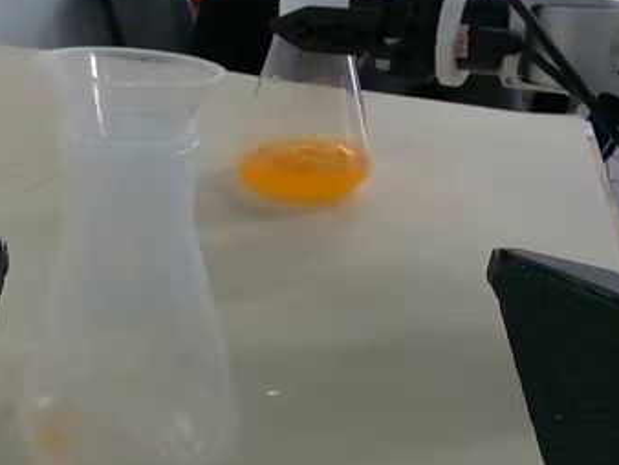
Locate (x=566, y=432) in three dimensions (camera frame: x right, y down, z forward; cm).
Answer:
(2.9, 2.3, 8.8)

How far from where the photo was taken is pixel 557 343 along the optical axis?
9.0 cm

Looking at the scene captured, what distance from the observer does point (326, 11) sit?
16.67 inches

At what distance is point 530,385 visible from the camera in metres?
0.098

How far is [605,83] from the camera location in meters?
0.394

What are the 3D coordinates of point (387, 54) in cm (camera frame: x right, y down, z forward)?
(4.3, -10.2, 42.1)

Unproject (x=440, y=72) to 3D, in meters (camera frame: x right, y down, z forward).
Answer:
(0.070, -0.088, 0.410)

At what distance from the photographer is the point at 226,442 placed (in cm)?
29.1

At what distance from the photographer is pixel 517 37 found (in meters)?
0.401

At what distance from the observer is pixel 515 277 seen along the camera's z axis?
0.328 feet

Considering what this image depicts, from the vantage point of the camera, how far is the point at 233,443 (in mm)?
291

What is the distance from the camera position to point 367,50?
0.425m

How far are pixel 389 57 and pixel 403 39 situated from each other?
14 millimetres
